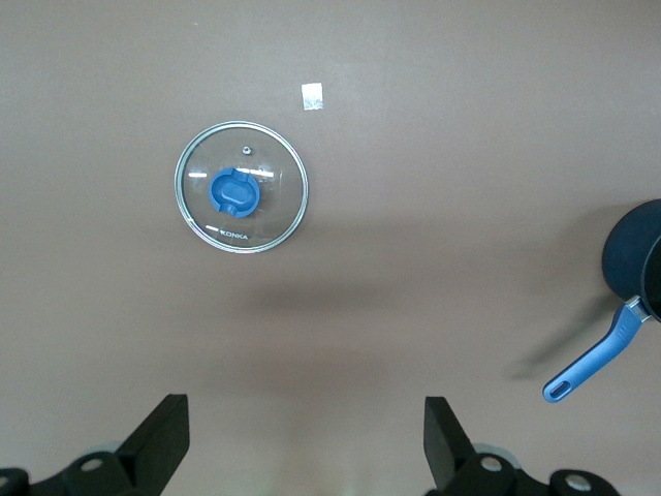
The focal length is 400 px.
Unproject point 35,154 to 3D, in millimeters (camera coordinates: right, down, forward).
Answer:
(-382, -126, 508)

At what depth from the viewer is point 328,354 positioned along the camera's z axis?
59.7 cm

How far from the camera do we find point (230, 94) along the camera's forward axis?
49.8cm

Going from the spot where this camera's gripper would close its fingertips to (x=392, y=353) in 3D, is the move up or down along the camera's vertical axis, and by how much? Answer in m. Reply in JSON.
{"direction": "down", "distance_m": 0.090}

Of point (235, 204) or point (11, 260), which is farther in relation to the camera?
point (11, 260)

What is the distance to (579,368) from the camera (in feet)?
1.682

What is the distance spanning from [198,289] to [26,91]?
0.322 meters

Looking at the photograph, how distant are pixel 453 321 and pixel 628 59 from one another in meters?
0.408

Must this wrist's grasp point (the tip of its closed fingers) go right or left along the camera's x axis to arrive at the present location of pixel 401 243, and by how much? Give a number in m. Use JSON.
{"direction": "right", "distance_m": 0.104}

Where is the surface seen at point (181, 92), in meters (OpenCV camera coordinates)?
(-0.190, -0.199, 0.496)

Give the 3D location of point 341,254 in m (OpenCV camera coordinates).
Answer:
(0.011, 0.003, 0.557)

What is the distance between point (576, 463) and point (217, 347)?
62.2 centimetres

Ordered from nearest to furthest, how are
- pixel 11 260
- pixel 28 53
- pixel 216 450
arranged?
pixel 28 53 → pixel 11 260 → pixel 216 450

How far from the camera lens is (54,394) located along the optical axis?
0.598 meters

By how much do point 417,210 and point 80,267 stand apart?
47.1 centimetres

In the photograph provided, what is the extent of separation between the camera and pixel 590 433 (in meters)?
0.651

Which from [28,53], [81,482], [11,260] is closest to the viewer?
[81,482]

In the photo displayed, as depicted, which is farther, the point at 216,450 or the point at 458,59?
the point at 216,450

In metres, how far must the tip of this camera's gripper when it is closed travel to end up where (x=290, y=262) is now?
0.400

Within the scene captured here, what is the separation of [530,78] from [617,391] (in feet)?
1.648

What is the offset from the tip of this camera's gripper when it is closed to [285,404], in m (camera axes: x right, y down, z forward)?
(-0.064, 0.172, 0.452)

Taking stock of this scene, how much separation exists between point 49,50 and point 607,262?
2.555 ft

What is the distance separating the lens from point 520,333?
599mm

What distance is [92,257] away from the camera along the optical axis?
0.546 m

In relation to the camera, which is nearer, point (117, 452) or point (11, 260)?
point (117, 452)

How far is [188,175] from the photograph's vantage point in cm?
52.0

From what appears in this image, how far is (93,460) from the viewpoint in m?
0.104
